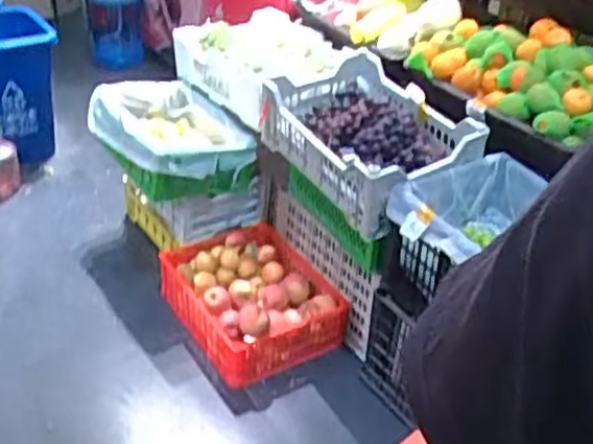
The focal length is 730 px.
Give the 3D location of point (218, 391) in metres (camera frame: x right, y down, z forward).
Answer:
(-0.187, 0.405, 1.753)

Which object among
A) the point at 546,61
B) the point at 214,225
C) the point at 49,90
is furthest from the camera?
the point at 49,90

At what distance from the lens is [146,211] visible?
2119 mm

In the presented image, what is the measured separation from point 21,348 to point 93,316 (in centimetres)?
20.5

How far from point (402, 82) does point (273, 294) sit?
2.043ft

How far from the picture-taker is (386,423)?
5.535ft

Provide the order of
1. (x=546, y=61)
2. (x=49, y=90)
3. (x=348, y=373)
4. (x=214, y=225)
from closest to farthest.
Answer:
(x=546, y=61)
(x=348, y=373)
(x=214, y=225)
(x=49, y=90)

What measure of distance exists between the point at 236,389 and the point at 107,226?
2.446 feet

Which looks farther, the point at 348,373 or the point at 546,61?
the point at 348,373

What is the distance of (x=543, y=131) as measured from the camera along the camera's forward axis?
156.7 cm

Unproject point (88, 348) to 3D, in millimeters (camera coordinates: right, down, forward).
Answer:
(-528, 320, 1834)

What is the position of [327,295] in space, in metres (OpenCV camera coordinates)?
(0.078, 0.186, 1.865)

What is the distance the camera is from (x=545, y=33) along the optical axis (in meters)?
1.67

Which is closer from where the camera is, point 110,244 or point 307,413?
point 307,413

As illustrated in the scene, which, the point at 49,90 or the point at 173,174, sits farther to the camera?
the point at 49,90

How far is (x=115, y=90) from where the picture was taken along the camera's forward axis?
2.01m

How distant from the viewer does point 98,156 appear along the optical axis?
2513 mm

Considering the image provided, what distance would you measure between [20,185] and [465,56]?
4.685 feet

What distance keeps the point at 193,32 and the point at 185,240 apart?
24.06 inches

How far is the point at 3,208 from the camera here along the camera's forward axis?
2.25 meters

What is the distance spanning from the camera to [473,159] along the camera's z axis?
1.65 metres

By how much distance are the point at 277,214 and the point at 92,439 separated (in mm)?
741

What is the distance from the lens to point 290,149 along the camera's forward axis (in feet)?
6.14
